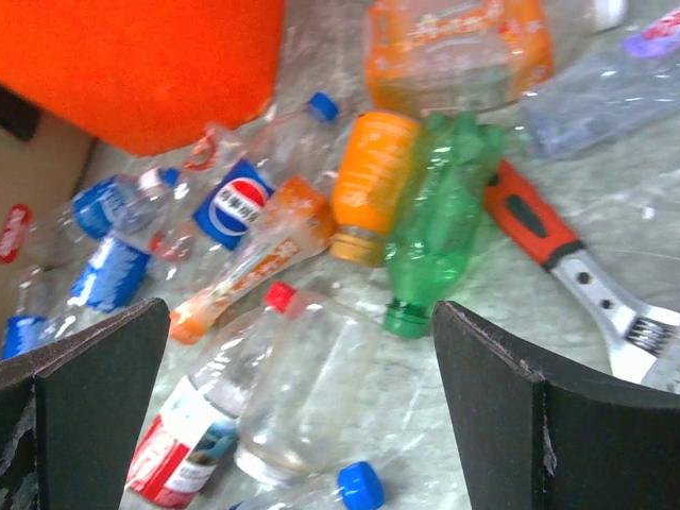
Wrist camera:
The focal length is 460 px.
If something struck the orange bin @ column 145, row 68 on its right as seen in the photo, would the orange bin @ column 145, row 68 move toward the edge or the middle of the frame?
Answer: the edge
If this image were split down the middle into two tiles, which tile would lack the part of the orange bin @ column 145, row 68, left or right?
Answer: right
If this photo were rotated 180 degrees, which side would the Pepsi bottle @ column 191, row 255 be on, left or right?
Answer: right
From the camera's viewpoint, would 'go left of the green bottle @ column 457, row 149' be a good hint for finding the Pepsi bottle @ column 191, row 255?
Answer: yes
